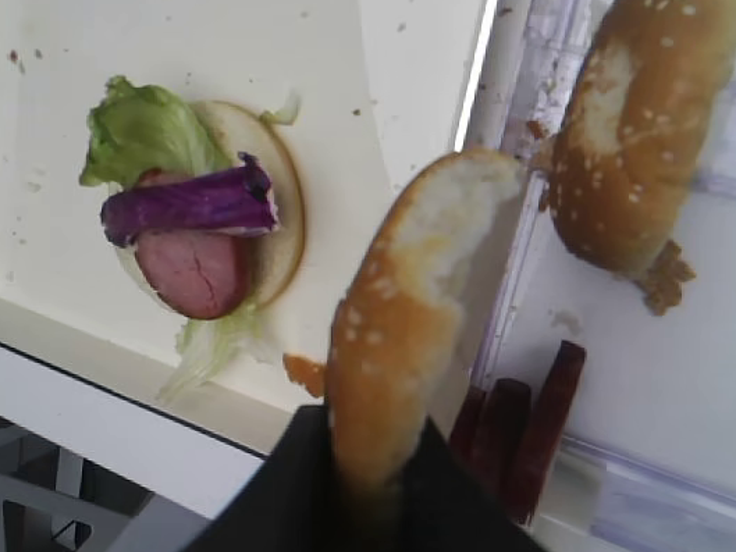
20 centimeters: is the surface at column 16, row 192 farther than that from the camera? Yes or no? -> yes
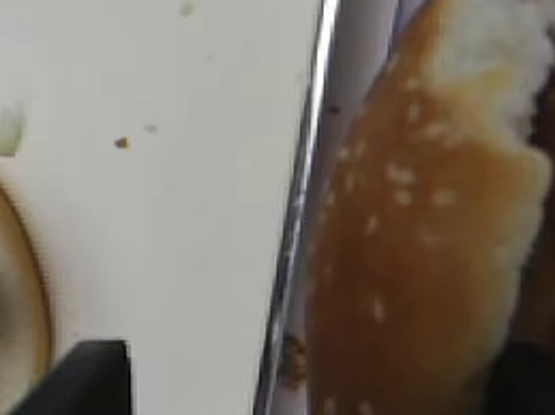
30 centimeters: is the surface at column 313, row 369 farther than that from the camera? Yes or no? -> no
